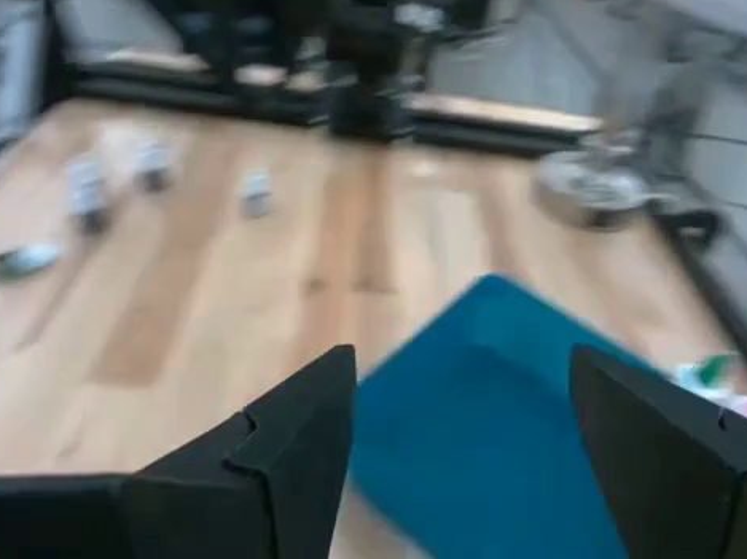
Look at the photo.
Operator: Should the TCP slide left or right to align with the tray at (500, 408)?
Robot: Right
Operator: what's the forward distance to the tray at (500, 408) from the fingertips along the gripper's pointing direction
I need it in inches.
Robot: 9.2 in
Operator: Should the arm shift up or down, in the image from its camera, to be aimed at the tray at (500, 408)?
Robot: Down
